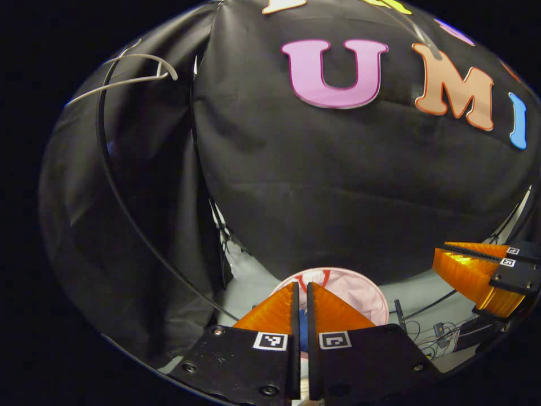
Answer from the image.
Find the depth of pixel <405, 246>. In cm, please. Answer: 47.9 cm
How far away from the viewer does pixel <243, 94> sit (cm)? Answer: 44.7 cm
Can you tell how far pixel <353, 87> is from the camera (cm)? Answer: 33.8 cm
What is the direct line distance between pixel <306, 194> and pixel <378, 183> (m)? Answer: 0.211 m
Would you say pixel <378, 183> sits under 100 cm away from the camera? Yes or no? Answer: yes
